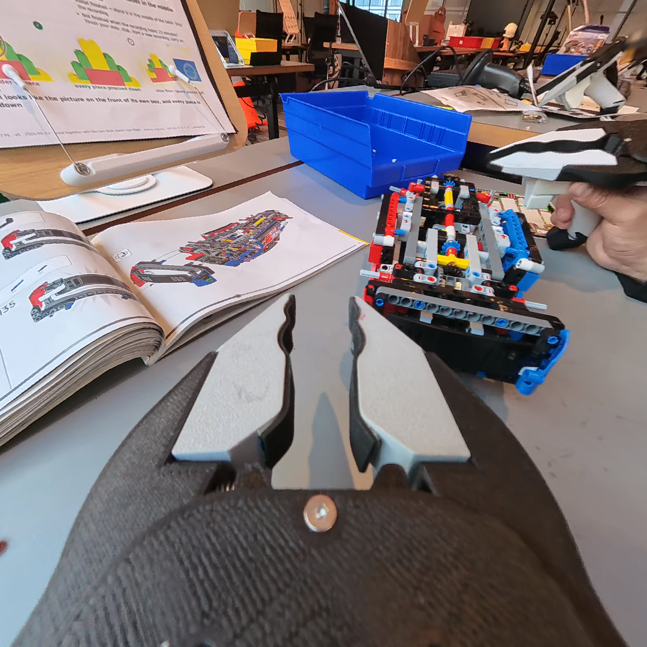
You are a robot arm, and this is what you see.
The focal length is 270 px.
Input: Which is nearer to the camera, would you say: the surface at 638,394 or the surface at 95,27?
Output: the surface at 638,394
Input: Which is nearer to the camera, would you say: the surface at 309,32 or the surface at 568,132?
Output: the surface at 568,132
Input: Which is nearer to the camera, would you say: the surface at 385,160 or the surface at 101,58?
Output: the surface at 101,58
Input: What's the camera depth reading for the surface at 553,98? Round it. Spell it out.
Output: fifty-six centimetres
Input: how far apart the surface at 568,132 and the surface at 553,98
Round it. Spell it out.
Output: forty-four centimetres
